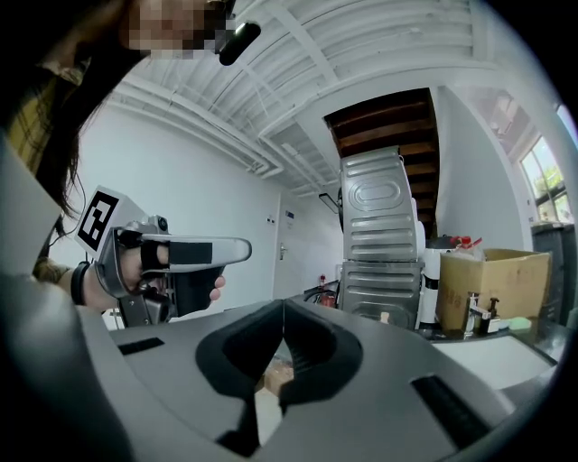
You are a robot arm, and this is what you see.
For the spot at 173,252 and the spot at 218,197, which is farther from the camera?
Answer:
the spot at 218,197
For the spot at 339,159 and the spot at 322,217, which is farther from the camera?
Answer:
the spot at 322,217
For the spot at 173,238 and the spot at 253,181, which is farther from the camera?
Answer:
the spot at 253,181
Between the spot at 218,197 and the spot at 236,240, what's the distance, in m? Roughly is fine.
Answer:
approximately 1.8 metres
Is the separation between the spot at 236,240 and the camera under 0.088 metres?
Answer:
nope
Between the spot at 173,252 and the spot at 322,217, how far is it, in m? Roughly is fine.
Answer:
approximately 3.9 metres
